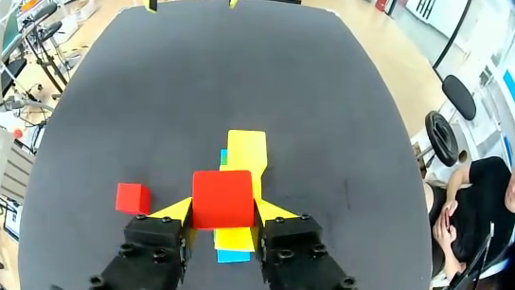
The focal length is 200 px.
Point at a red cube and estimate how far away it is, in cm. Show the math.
Location: (222, 196)
Edges: (192, 199), (253, 199)
Span in the image = 253 - 192 = 61 px
Physical span ≈ 3.0 cm
Depth = focal length * physical span / span in the image = 200 * 3.0 / 61 = 9.8 cm
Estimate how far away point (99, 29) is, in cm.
189.7
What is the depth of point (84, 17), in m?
2.079
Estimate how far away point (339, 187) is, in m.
0.219
